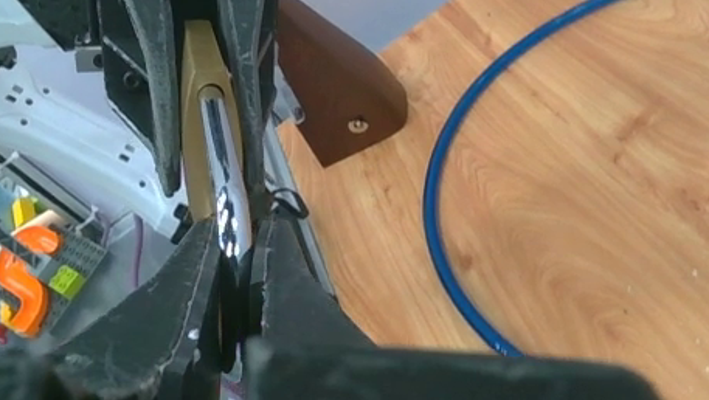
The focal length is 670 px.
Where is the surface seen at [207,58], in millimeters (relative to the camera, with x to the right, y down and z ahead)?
(-41, -40, 180)

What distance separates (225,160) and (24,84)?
1.413 feet

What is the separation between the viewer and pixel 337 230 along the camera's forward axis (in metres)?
0.669

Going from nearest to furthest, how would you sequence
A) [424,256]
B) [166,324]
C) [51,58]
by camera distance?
1. [166,324]
2. [424,256]
3. [51,58]

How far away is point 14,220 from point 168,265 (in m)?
1.044

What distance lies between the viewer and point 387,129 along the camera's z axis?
0.707 m

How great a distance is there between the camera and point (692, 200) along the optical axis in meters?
0.499

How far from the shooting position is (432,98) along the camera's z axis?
0.712 metres

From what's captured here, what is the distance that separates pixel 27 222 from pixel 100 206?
0.599ft

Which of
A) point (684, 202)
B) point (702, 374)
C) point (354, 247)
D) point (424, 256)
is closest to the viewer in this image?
point (702, 374)

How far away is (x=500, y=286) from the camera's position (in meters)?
0.535

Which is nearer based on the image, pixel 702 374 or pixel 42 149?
pixel 702 374

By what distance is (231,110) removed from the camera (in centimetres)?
16.9

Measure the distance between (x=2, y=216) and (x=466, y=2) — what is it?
0.770 metres

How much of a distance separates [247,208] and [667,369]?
0.374 m

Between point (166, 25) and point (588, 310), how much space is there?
39.0 centimetres

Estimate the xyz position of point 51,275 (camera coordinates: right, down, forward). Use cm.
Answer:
(-39.5, 10.0, 83.0)

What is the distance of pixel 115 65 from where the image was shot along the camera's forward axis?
0.747 ft

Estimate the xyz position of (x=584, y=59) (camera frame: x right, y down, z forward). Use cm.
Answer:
(20.5, -12.9, 63.1)

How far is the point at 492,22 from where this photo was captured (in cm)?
73.3

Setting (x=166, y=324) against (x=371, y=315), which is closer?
(x=166, y=324)

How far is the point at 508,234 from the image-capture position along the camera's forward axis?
0.561 m

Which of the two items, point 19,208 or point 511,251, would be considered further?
point 19,208
